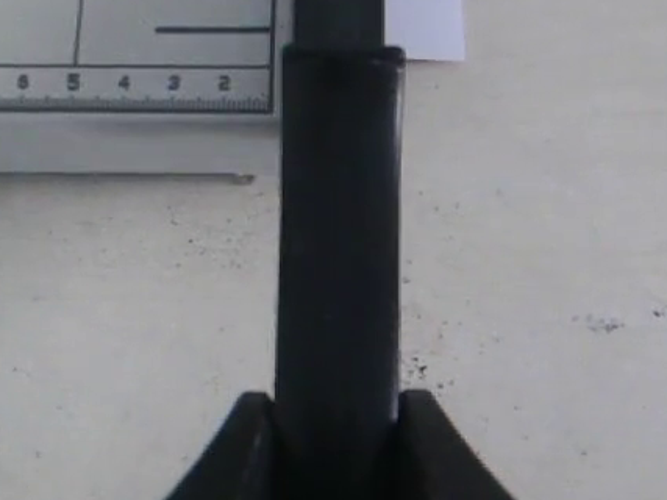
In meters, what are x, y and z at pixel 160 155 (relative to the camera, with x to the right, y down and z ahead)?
(-0.039, -0.021, 0.175)

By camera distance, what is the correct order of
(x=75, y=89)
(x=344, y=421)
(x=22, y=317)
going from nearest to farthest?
(x=344, y=421) → (x=75, y=89) → (x=22, y=317)

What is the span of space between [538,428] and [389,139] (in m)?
0.099

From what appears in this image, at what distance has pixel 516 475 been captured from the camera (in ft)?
0.567

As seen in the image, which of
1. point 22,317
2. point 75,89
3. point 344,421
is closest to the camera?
point 344,421

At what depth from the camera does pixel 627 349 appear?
177 mm

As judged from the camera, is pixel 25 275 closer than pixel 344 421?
No

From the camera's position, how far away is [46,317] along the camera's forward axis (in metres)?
0.182

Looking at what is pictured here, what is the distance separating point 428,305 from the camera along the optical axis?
18.0 centimetres

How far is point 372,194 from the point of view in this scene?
100 millimetres

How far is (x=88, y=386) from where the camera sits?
179mm

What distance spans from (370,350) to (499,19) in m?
0.123

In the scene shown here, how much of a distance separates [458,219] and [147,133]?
74 mm

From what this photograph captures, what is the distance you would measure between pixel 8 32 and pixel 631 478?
0.542 ft

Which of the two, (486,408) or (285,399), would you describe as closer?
(285,399)

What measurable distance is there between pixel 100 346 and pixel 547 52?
129 mm

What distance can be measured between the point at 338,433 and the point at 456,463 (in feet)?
0.057

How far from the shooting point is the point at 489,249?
18.2 cm

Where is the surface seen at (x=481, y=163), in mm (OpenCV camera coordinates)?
(36, -21, 186)

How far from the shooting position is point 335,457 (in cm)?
9.6

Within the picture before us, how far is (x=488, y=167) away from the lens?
0.610ft

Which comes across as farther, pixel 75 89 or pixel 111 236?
pixel 111 236

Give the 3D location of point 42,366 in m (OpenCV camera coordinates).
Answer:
(-0.067, 0.027, 0.180)
